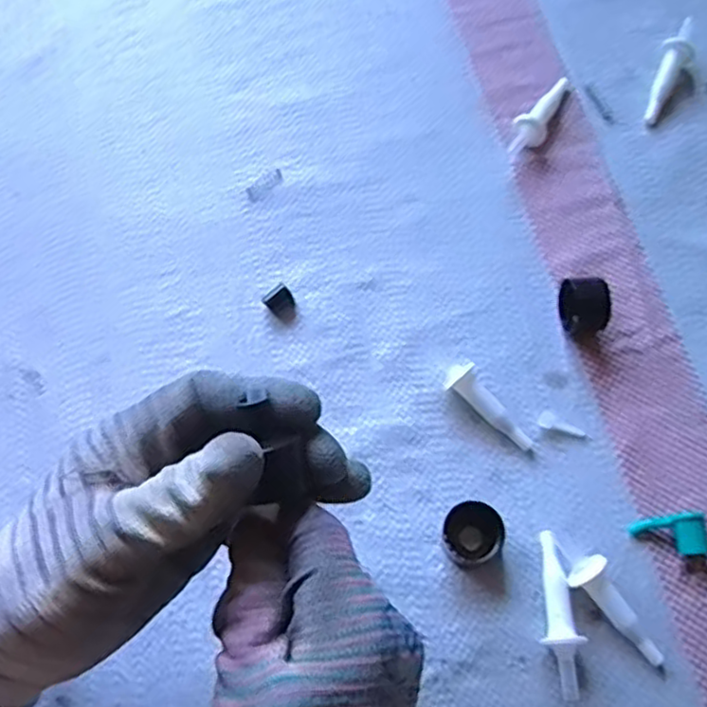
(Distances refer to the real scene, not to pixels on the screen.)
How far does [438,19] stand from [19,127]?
29.6cm

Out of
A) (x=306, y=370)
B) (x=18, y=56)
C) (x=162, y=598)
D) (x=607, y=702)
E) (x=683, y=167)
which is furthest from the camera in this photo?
(x=18, y=56)

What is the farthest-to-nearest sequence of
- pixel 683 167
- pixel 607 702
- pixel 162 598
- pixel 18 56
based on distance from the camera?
pixel 18 56 > pixel 683 167 > pixel 607 702 > pixel 162 598

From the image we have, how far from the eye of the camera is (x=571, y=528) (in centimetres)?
36.2

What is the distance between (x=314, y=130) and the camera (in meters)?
0.46

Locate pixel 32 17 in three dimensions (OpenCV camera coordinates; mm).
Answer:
(-233, -244, 505)

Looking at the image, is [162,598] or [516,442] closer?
[162,598]

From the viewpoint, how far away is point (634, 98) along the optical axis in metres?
0.46

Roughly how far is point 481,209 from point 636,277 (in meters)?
0.10

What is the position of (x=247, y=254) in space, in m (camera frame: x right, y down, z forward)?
(-0.065, -0.061, 0.430)

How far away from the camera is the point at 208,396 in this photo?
0.26m

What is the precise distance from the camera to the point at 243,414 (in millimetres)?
249

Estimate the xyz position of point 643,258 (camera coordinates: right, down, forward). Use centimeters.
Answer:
(17.4, -5.7, 41.8)

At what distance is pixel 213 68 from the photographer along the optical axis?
1.577 ft

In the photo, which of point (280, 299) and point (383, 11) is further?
point (383, 11)

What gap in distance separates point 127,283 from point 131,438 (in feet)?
0.63

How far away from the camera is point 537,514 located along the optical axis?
1.198 ft

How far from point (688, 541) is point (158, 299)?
12.67 inches

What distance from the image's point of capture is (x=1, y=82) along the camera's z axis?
48.3 centimetres

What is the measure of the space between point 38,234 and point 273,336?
17.0 centimetres

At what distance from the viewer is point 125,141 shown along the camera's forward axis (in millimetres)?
463

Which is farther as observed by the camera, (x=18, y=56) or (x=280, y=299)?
(x=18, y=56)

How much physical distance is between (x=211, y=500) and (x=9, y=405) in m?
0.23
